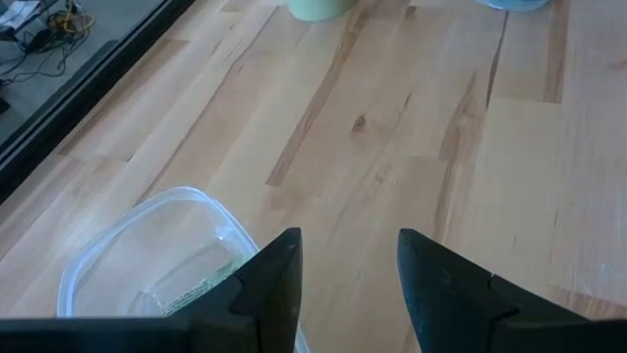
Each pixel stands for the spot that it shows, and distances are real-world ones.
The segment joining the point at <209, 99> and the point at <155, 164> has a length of 75 millimeters.
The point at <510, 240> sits 188 millimeters from the camera.
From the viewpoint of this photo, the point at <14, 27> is 2462 millimeters away.
